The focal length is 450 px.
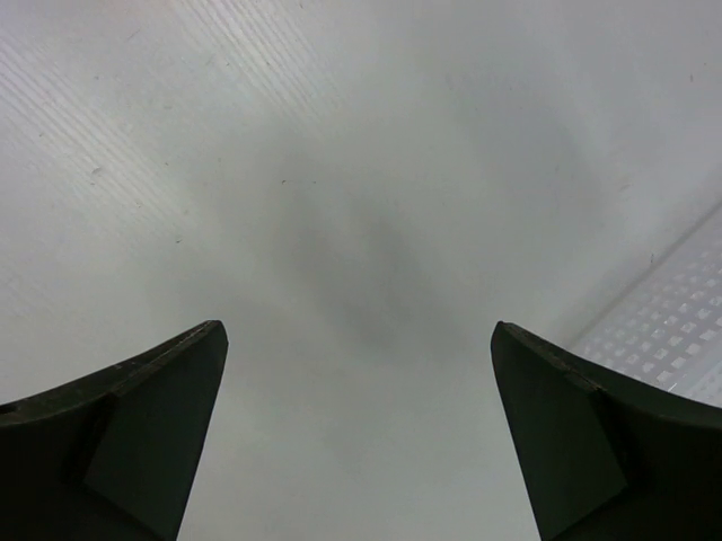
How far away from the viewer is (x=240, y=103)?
0.234 metres

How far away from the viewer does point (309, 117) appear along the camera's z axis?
0.243 meters

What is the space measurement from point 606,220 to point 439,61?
0.155m

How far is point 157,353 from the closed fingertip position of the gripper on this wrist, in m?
0.063

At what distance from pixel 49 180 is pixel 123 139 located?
0.044 metres

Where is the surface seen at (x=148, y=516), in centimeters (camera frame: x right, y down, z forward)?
(-4.6, 5.4, 9.6)

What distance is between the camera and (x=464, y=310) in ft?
0.979

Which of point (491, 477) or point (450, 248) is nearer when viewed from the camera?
point (450, 248)

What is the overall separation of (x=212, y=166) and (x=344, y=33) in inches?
3.93

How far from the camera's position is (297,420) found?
301 mm

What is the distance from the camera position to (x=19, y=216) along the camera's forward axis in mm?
231

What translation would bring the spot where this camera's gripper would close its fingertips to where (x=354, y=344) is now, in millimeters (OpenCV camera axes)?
(-1, 29, 142)

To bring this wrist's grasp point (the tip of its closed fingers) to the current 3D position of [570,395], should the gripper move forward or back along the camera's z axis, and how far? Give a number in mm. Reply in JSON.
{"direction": "back", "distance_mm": 57}

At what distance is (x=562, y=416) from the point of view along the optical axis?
3.77 inches

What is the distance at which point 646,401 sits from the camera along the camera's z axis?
77 millimetres

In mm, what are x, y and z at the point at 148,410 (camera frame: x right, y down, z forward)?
(-46, 31, 96)

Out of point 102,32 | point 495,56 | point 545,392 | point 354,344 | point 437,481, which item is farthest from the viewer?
point 437,481

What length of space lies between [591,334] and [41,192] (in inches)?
14.07

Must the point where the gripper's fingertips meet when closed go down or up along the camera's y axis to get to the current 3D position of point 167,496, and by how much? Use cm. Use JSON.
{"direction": "down", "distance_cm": 3.4}

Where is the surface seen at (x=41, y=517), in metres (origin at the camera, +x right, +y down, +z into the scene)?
(-0.048, 0.038, 0.067)

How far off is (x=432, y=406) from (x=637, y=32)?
27.1 centimetres

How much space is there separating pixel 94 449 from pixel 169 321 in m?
0.198

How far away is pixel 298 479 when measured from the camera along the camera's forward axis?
31.7cm

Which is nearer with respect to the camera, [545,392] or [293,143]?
[545,392]

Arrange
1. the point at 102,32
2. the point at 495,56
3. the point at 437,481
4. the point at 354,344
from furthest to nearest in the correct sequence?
the point at 437,481
the point at 354,344
the point at 495,56
the point at 102,32

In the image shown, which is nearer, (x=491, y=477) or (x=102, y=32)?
(x=102, y=32)

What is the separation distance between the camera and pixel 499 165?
27.1cm
